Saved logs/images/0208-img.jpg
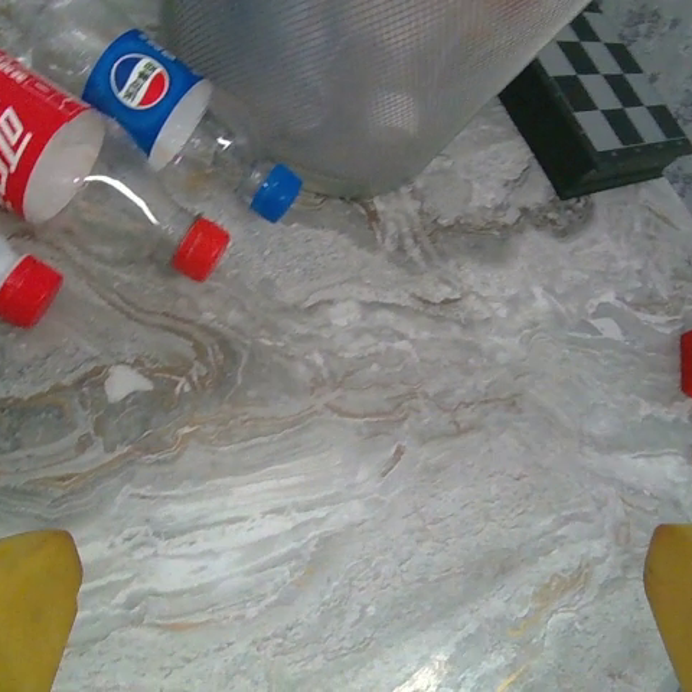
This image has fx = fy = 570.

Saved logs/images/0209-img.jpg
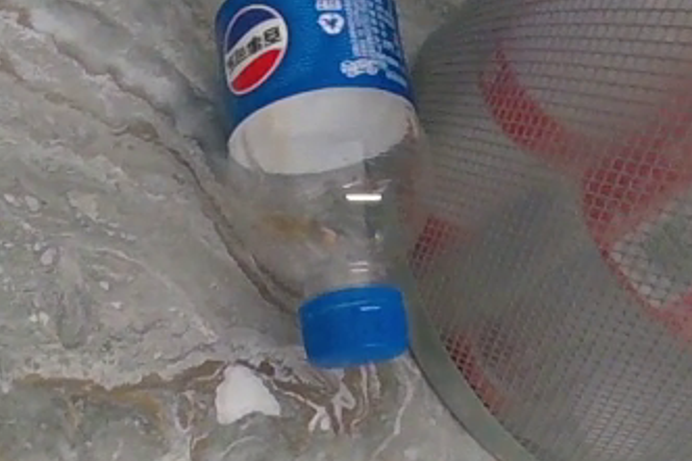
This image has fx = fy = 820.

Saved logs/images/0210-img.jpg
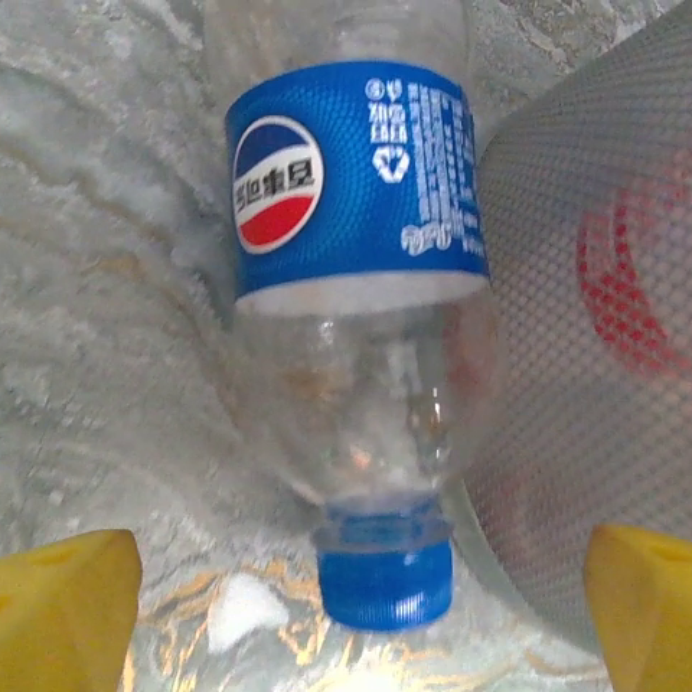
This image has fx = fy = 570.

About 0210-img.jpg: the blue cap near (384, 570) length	2.7 centimetres
